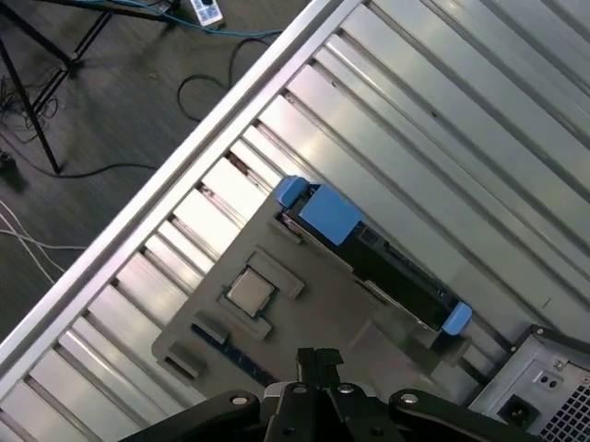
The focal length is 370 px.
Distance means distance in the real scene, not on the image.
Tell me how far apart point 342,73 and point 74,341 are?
35.7 cm

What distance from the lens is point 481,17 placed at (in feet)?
1.157

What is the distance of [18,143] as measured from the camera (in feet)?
3.830

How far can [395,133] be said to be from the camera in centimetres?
35.0

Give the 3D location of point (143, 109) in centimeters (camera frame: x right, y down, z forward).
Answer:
(-48.7, -37.9, 118.7)

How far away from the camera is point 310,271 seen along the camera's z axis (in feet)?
1.088

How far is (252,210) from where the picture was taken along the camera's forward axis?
13.54 inches

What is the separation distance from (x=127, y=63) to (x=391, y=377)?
1256 millimetres

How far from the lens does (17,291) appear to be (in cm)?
116.7

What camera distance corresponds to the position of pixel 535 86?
1.153 ft

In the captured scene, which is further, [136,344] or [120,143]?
[120,143]

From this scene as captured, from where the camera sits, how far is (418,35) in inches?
13.84

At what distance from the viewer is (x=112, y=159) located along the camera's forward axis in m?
1.181

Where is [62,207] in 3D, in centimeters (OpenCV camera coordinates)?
(-74.7, -5.7, 117.5)

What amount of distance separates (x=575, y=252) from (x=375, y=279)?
280mm

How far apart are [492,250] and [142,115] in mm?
1148

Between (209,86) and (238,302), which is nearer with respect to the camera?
(238,302)

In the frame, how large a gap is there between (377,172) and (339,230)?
183mm

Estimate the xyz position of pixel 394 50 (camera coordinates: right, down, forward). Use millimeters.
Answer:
(98, -169, 351)

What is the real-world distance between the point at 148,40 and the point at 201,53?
177 millimetres

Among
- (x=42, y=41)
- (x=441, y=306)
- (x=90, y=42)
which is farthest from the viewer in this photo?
(x=90, y=42)

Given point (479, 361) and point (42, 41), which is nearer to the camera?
point (479, 361)

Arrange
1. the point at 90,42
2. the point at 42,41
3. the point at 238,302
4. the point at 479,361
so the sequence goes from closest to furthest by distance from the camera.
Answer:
1. the point at 238,302
2. the point at 479,361
3. the point at 42,41
4. the point at 90,42
